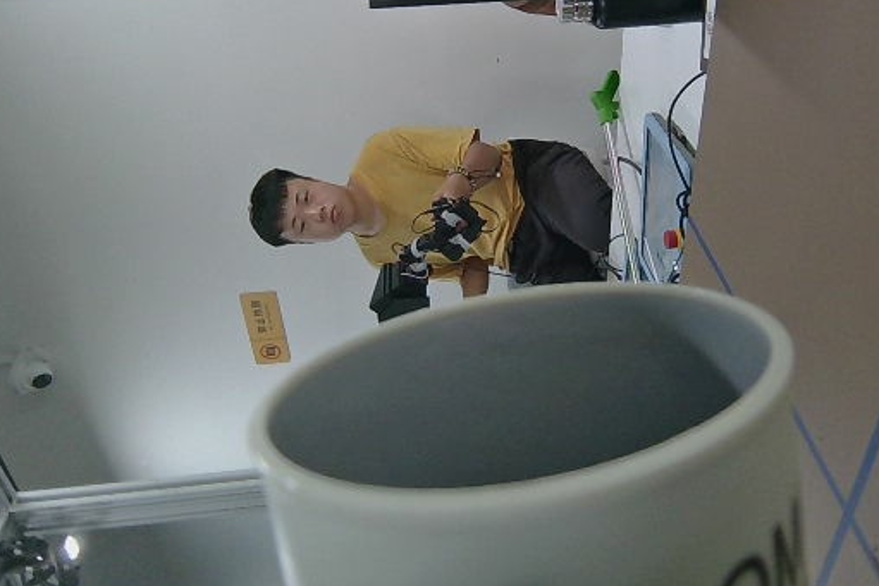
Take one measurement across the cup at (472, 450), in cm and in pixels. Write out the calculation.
Physical size ≈ 8.4 cm
Edges: (253, 450), (797, 450)
Apparent size = 797 − 253 = 544 px
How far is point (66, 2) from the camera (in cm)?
257.2
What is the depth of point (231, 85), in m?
2.792
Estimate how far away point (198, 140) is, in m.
2.883
